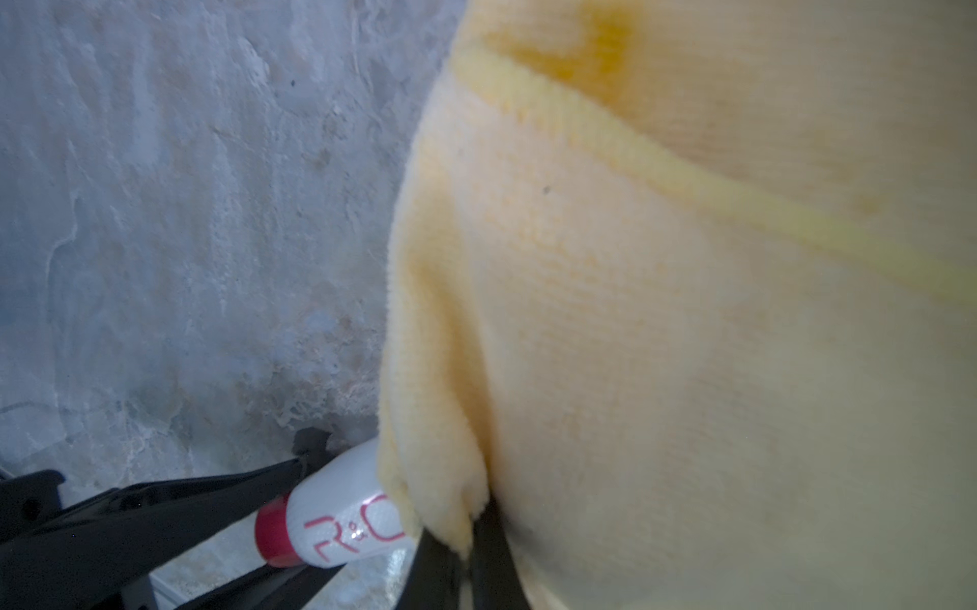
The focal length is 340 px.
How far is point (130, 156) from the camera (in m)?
0.138
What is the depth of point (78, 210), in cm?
15.7
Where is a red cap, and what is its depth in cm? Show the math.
Pixel: (273, 541)
Edges: (268, 503), (283, 567)
Span in pixels = √((283 - 268)² + (567 - 503)²) = 66 px
Physical span ≈ 2.2 cm
Depth = focal length × physical span / span in pixels = 340 × 2.2 / 66 = 11.3 cm
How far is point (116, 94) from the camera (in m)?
0.132
